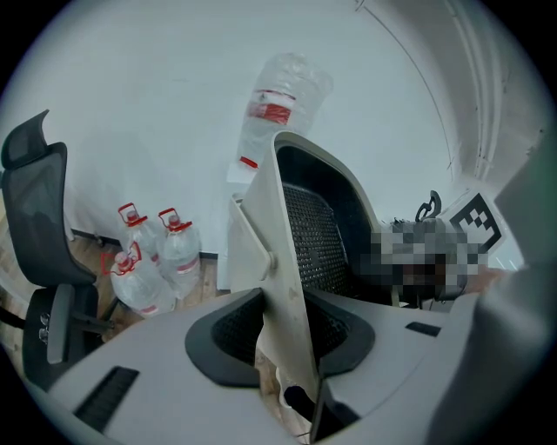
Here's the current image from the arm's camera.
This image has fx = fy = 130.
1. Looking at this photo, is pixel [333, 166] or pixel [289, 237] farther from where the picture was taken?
Pixel [333, 166]
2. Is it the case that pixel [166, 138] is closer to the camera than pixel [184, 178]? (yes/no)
Yes
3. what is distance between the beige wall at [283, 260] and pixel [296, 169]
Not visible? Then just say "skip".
14.5 centimetres
